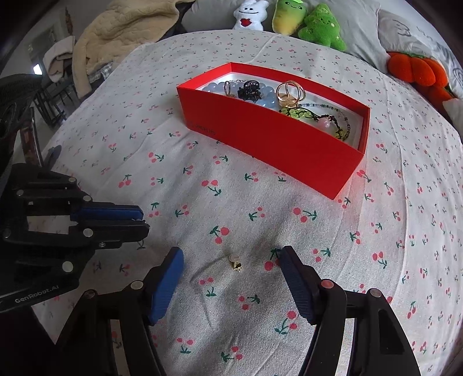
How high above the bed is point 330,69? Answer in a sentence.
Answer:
Its height is 2.3 centimetres.
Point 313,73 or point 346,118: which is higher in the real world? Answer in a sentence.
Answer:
It's point 346,118.
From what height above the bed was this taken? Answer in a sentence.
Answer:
The camera is at 12.2 centimetres.
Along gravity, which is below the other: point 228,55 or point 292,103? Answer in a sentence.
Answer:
Point 228,55 is lower.
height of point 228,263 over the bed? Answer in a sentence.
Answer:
Its height is 0.0 centimetres.
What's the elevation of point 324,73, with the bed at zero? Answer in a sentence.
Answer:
It's 1.8 centimetres up.
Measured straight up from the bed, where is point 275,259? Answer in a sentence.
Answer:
It's 0.0 centimetres up.
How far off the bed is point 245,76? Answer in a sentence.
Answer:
It's 3.8 centimetres up.
